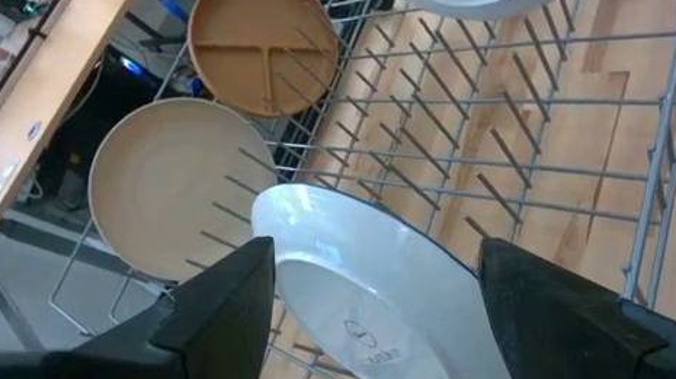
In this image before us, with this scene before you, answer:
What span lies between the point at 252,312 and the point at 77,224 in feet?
7.846

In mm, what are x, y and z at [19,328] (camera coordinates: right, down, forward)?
(-1862, 815, 2743)

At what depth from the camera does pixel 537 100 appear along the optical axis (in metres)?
0.460

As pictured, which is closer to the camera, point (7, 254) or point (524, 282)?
point (524, 282)

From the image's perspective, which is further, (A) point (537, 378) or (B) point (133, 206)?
(B) point (133, 206)

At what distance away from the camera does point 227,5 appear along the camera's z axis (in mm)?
544

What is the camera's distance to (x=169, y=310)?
70 millimetres

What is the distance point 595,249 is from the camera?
0.380m

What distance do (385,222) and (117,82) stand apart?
8.058 ft

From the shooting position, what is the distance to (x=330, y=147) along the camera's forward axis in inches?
22.18

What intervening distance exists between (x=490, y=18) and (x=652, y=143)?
170 millimetres

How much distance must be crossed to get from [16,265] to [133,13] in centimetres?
184.7

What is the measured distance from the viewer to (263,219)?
0.993 feet

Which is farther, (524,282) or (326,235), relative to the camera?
(326,235)

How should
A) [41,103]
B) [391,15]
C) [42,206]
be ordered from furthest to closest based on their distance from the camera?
[42,206]
[41,103]
[391,15]

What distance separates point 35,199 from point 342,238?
2.122 meters

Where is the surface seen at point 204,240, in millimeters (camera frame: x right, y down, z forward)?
(-145, 55, 510)

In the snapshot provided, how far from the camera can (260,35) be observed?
56.6cm

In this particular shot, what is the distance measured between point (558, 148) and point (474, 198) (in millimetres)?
89

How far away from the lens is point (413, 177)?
51.4cm

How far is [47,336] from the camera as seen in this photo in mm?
2521

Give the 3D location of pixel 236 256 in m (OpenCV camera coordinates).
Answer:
(-0.020, 0.013, 0.094)

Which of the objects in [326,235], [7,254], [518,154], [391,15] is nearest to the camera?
[326,235]
